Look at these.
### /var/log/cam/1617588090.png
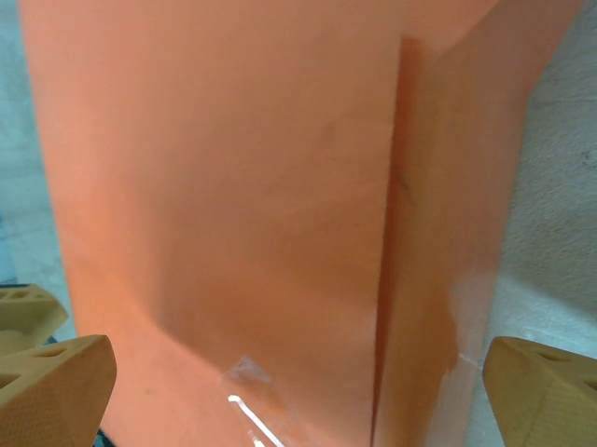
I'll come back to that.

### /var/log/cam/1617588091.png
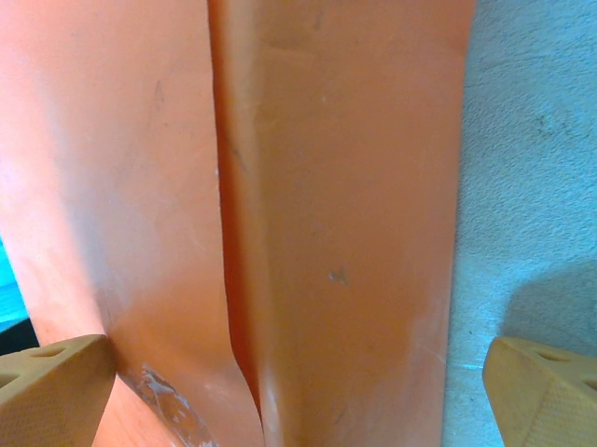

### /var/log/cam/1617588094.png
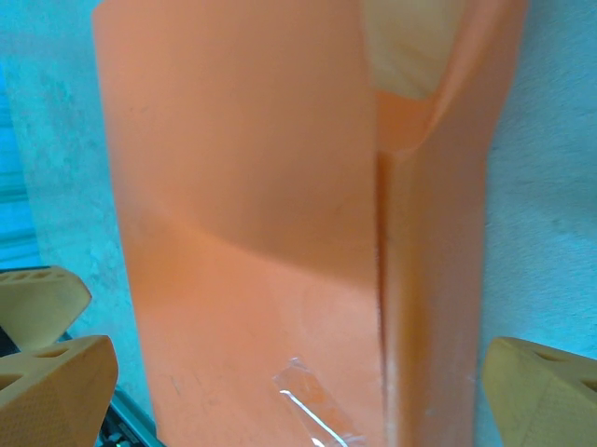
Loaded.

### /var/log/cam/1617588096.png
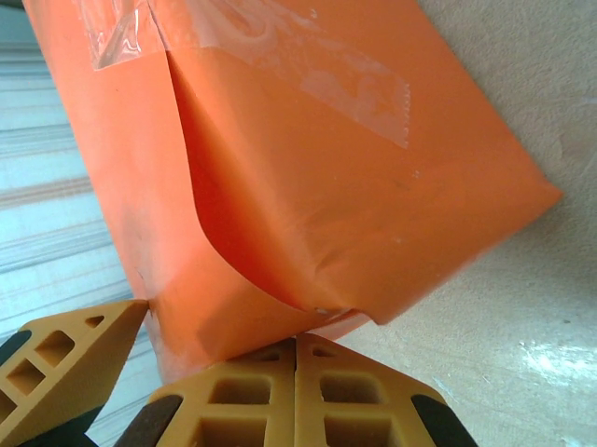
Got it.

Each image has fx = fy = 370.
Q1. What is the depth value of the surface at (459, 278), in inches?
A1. 4.3 in

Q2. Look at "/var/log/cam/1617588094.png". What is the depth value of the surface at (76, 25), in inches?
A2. 12.7 in

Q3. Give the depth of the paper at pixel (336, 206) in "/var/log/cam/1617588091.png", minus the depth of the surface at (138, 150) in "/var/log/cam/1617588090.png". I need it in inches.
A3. -1.1 in

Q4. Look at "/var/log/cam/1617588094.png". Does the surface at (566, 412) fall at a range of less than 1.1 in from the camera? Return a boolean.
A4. False

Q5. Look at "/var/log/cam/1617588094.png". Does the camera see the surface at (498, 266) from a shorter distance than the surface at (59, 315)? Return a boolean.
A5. True

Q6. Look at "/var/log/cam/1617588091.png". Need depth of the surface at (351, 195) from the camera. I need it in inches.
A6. 2.6 in

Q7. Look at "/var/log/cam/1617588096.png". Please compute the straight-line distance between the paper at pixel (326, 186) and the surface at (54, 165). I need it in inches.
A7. 29.5 in

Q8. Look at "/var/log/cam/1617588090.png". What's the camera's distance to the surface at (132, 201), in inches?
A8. 4.0 in

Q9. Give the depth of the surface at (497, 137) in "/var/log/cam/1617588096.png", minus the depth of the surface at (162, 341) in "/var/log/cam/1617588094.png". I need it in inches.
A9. -3.6 in

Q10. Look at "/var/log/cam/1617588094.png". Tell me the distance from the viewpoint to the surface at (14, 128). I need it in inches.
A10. 20.7 in

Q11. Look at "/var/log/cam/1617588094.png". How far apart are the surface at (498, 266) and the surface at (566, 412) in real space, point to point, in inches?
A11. 3.0 in

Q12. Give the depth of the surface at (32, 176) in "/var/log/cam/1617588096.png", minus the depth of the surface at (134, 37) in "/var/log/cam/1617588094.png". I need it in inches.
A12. 19.8 in

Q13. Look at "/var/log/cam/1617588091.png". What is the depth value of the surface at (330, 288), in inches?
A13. 2.6 in

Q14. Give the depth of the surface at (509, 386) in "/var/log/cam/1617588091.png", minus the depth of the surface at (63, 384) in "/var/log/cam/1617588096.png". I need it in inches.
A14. -1.8 in

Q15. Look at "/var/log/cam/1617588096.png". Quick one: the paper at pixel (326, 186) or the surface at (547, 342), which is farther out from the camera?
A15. The surface at (547, 342)

